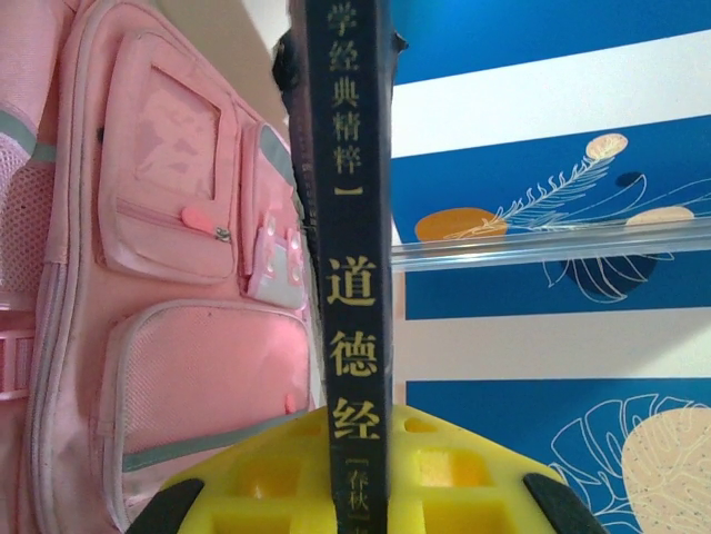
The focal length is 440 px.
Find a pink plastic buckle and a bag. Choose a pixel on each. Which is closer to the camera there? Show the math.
Pink plastic buckle: at (16, 344), depth ≈ 21.3 cm
Bag: at (157, 272), depth ≈ 26.6 cm
Comparison: 21.3 < 26.6
Closer to the camera: pink plastic buckle
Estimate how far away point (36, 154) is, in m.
0.22
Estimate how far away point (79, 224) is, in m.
0.23
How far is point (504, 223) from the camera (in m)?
0.75
